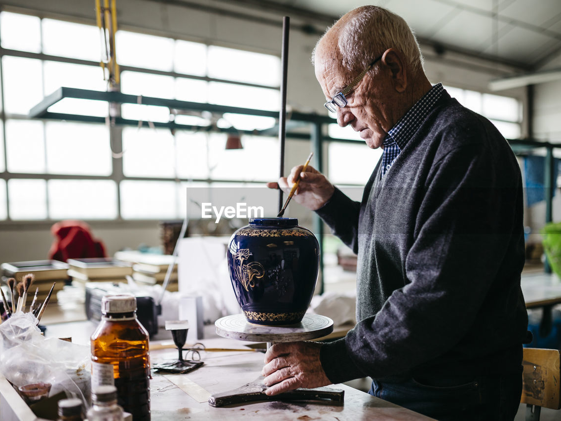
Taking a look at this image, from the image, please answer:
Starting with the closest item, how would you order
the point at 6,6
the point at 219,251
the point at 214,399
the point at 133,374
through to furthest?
the point at 133,374 < the point at 214,399 < the point at 219,251 < the point at 6,6

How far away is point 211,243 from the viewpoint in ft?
7.49

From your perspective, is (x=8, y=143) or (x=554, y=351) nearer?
(x=554, y=351)

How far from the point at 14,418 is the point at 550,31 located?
10.7m

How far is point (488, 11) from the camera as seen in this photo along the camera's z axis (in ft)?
25.7

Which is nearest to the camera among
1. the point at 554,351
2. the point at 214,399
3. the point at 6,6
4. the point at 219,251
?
the point at 214,399

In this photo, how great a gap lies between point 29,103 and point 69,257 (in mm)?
2981

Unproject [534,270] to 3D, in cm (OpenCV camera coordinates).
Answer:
(237, 56, 441)

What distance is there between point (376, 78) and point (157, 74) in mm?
6022

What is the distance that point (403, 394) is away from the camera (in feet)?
3.49

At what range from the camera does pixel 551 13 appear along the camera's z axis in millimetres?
8368

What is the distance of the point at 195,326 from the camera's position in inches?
68.6

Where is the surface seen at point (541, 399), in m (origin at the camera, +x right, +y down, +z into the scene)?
(0.74, 0.54, 1.34)

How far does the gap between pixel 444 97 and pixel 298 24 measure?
7130 millimetres

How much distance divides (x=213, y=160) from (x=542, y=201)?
2.50m

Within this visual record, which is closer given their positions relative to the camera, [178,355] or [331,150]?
[178,355]

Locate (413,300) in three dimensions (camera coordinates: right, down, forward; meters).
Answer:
(0.25, 0.17, 0.89)

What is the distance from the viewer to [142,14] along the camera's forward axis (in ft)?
21.0

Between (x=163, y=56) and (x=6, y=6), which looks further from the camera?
(x=163, y=56)

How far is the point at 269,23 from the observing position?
24.3 ft

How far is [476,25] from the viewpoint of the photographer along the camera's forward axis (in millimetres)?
8424

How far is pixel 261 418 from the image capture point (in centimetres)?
96

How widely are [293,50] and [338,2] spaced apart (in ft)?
3.24
